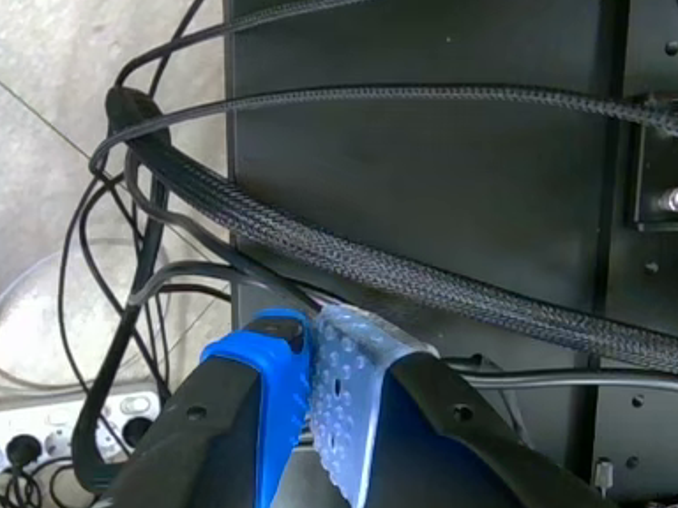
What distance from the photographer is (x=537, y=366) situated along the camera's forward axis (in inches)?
12.80

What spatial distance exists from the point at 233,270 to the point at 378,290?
0.06 m

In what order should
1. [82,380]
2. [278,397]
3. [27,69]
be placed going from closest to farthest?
[278,397] → [27,69] → [82,380]

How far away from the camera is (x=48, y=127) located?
0.72 m

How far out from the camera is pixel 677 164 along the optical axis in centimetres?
30.7

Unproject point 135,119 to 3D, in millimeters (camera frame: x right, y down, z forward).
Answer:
(-91, -60, 306)

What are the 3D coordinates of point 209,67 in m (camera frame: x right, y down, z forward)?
(-0.140, -0.199, 0.748)

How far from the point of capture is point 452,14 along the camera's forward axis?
293 mm

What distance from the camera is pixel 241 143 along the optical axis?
281 mm

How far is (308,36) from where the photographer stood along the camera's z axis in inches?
11.06

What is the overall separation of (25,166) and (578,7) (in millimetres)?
600

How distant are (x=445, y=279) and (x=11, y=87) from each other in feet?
2.00

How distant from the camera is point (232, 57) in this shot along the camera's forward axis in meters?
0.28

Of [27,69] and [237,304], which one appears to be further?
[27,69]

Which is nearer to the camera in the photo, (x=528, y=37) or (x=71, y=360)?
(x=528, y=37)

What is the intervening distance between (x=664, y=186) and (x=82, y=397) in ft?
2.07

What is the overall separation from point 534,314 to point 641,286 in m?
0.07

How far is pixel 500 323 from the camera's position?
0.925 ft

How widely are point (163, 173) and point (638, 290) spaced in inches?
8.34

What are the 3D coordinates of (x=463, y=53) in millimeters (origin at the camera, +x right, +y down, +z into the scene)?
(49, -81, 296)

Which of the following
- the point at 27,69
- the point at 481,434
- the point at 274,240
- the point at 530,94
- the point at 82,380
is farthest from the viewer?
the point at 82,380

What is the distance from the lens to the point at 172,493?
0.07 m

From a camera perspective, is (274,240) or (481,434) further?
(274,240)
